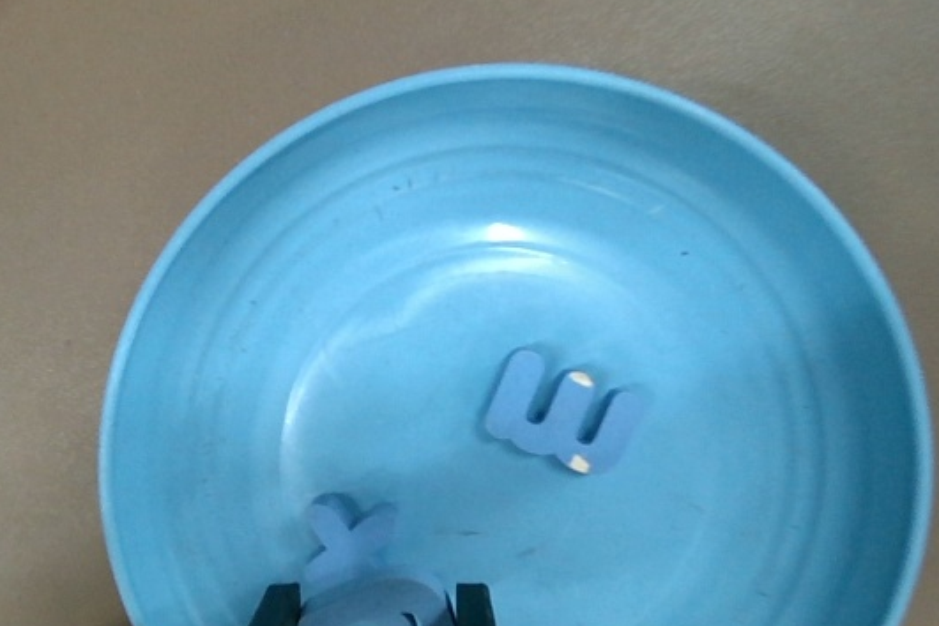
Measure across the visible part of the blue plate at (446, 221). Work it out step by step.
Physical span ≈ 18.9 cm
Edges: (124, 333), (931, 454)
Apparent span = √((931 - 124)² + (454 - 333)²) = 816 px
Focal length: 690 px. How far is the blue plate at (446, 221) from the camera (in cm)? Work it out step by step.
Depth = focal length × physical span / apparent span = 690 × 18.9 / 816 = 16.0 cm
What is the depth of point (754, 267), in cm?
16.7
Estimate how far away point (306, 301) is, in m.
0.178
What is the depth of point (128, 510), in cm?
16.8
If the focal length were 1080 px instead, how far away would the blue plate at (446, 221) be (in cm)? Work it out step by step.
Depth = focal length × physical span / apparent span = 1080 × 18.9 / 816 = 25.0 cm
